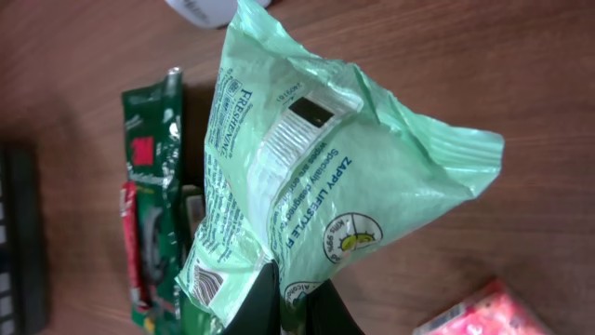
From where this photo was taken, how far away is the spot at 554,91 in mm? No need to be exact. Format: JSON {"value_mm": 182}
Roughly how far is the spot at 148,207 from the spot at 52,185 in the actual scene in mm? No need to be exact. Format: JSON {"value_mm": 281}
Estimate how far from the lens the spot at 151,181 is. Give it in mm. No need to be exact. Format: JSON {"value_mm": 305}
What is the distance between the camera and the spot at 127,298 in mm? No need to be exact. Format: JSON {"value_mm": 388}
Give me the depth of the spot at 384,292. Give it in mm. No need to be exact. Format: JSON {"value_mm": 233}
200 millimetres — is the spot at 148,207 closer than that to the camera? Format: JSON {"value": false}
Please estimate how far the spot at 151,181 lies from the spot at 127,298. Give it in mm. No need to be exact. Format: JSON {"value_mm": 190}
